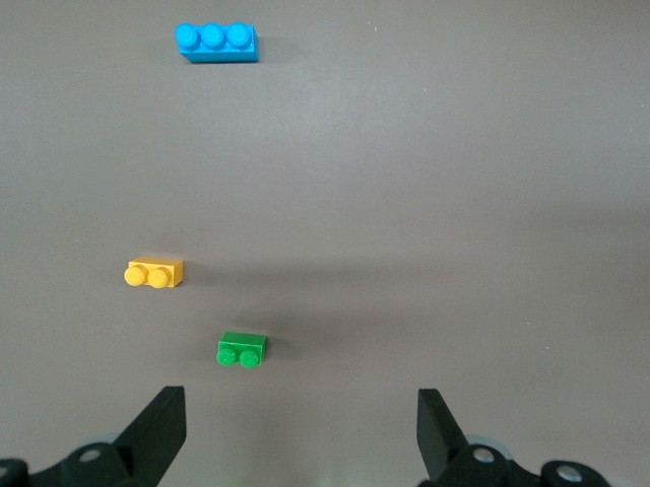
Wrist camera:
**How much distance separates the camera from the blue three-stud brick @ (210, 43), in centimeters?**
Approximately 47.4 cm.

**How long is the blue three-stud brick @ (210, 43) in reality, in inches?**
3.7 in, roughly.

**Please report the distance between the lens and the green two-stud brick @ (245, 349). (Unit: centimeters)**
Somewhere near 56.2 cm.

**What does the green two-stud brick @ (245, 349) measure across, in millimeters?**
About 66 mm.

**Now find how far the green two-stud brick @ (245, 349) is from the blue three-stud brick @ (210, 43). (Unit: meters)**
Roughly 0.404 m.

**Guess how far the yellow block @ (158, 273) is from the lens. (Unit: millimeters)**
I'd estimate 530 mm.

